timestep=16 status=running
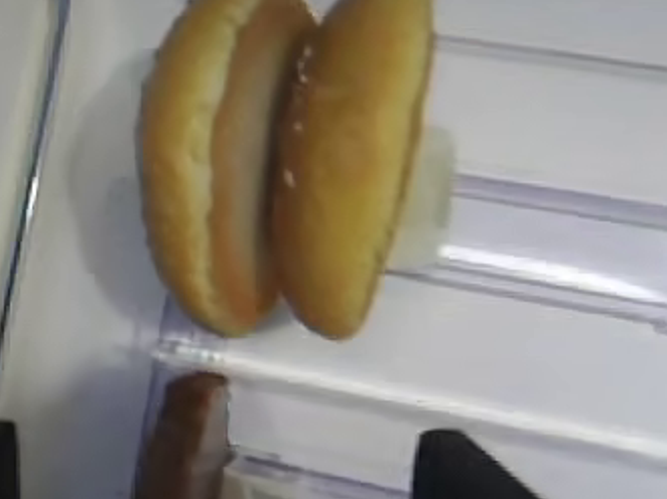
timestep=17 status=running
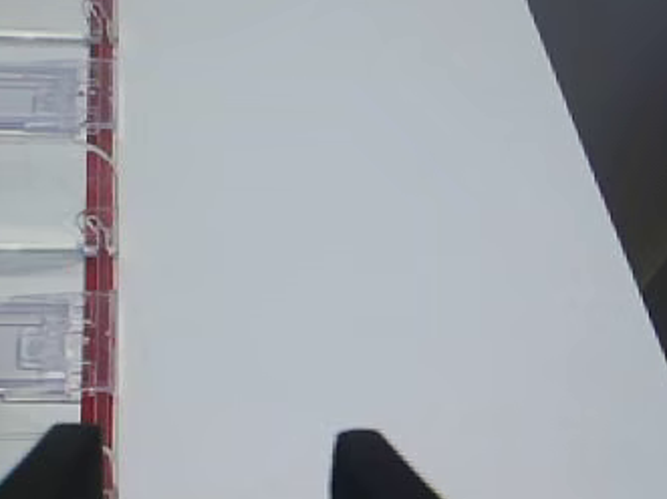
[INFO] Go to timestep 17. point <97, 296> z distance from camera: 33.8 cm.
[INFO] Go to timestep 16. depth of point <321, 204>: 22.8 cm.
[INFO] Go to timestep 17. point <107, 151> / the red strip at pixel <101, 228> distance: 3.9 cm.
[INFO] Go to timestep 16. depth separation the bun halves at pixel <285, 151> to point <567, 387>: 6.8 cm.
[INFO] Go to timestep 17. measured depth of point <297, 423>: 32.1 cm.
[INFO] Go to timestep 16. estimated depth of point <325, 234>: 23.0 cm.
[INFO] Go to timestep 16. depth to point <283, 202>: 23.6 cm.
